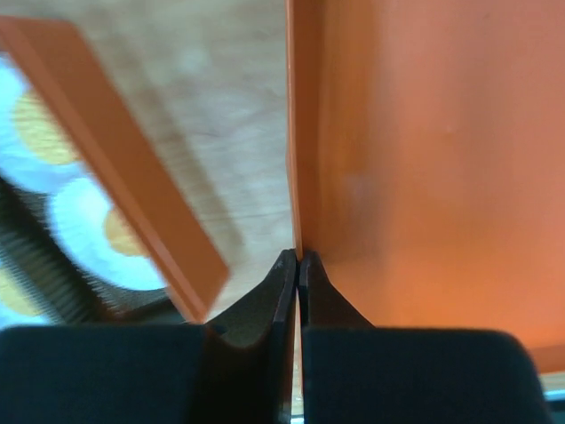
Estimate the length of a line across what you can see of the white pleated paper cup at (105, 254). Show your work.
Physical size ≈ 8.4 cm
Endpoints: (61, 189), (130, 290)
Size in the image = √((130 - 61)² + (290 - 189)²) = 122 px
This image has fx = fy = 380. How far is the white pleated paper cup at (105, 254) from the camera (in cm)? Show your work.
Distance from the camera = focal length × physical size / size in the image = 380 × 8.4 / 122 = 26.2 cm
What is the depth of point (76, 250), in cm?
26.9
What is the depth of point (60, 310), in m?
0.262
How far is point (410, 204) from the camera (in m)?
0.175
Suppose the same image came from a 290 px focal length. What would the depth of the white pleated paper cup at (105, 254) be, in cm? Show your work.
Distance from the camera = focal length × physical size / size in the image = 290 × 8.4 / 122 = 20.0 cm
